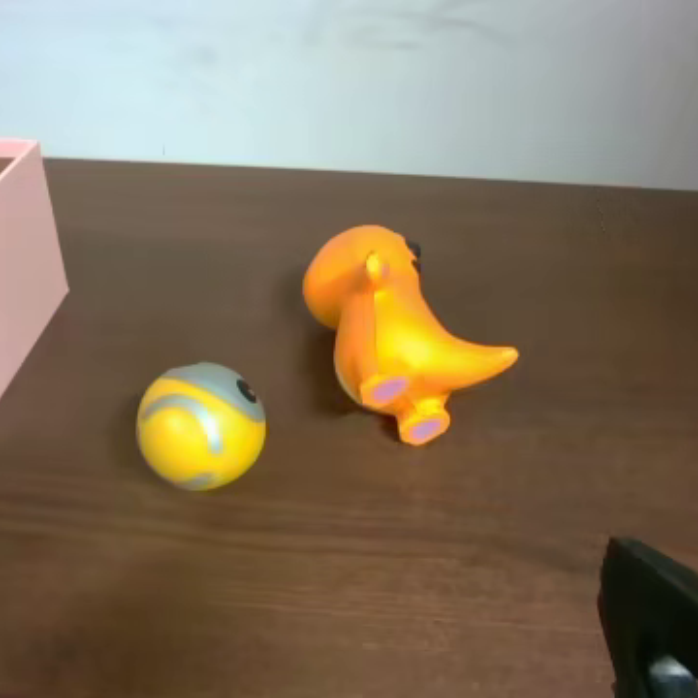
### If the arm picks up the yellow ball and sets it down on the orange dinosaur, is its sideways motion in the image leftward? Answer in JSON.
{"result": "no"}

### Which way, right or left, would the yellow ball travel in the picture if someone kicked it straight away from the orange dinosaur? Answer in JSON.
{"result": "left"}

